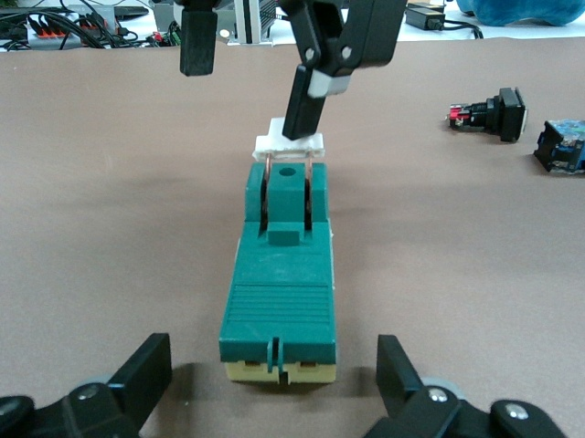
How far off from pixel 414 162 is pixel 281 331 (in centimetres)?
21.0

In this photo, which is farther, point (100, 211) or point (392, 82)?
point (392, 82)

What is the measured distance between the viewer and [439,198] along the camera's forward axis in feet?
0.82

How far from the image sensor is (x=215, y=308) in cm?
17.6

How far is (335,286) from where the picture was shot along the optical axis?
18.7cm

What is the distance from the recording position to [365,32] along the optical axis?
166mm

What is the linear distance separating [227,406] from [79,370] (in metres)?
0.07

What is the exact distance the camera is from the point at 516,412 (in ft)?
0.31

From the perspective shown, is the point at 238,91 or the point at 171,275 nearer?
the point at 171,275

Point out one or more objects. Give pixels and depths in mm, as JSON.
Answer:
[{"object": "load switch", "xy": [279, 284], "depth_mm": 148}, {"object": "white lever", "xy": [288, 140], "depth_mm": 208}]

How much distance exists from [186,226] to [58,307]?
0.269 ft

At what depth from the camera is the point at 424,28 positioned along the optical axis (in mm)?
764

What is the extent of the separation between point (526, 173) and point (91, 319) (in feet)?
1.02

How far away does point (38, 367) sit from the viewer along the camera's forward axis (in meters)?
0.15

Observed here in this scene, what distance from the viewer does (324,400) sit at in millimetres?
140

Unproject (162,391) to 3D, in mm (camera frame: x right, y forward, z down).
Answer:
(-54, 142, 68)

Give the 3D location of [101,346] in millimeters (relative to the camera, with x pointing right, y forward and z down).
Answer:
(-88, 160, 56)

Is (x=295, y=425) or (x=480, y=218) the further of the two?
(x=480, y=218)
